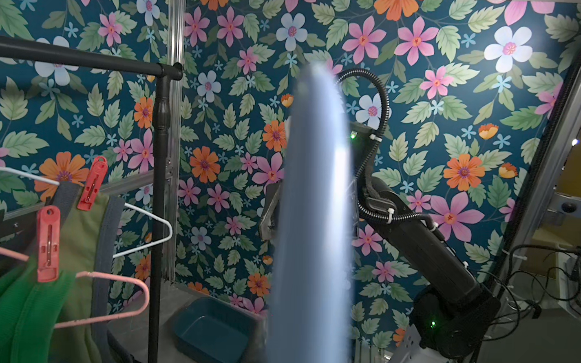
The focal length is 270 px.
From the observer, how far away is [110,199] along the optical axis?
0.983 ft

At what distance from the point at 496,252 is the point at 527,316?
183 mm

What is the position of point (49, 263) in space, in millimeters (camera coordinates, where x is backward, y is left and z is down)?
(-213, 195, 62)

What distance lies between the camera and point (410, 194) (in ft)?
2.490

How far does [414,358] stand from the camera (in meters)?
0.503

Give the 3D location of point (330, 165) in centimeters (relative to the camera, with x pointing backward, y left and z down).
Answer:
(-7.0, -1.0, -0.4)

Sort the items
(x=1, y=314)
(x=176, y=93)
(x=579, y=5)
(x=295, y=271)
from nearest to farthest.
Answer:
(x=295, y=271)
(x=1, y=314)
(x=579, y=5)
(x=176, y=93)

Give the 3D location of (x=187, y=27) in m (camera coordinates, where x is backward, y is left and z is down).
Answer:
(-0.829, 0.321, -0.446)

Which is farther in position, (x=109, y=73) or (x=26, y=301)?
(x=109, y=73)

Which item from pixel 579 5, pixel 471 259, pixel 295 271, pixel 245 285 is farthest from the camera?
pixel 245 285

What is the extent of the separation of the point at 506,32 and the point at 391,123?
0.289 metres

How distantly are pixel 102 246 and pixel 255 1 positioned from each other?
71.2 cm

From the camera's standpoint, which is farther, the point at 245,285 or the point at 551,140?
the point at 245,285

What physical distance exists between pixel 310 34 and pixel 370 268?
2.178ft

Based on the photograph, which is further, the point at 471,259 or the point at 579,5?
the point at 471,259

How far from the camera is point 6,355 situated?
21.5cm

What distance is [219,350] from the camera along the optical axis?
2.598 ft

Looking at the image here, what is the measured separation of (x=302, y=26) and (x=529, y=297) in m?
0.902

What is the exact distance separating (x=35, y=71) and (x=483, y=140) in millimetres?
986

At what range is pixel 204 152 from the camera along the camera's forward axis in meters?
0.924

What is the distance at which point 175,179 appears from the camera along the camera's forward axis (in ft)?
3.110

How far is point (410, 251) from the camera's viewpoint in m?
0.441

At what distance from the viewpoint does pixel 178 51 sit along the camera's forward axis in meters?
0.811
